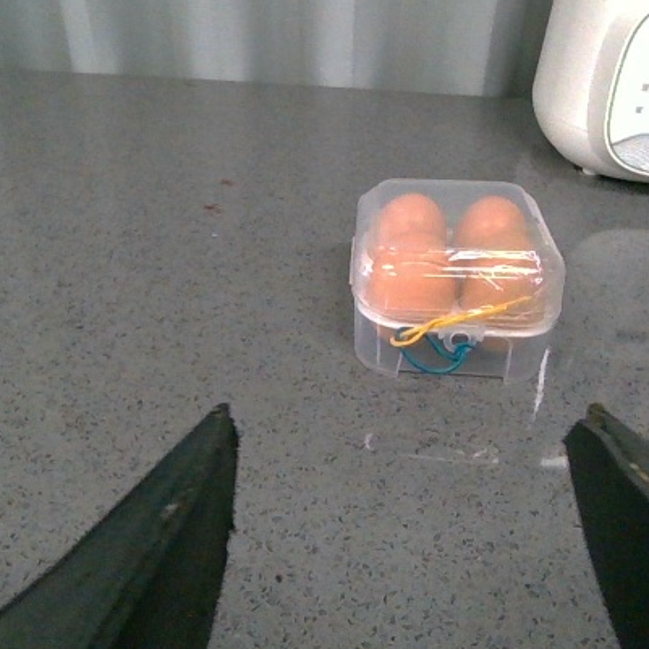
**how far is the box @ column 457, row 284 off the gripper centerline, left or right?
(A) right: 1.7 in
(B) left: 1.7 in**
A

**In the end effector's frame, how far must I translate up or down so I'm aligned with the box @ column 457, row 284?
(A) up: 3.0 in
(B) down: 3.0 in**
B

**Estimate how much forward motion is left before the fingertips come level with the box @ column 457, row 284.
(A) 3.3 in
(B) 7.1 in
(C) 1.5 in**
B

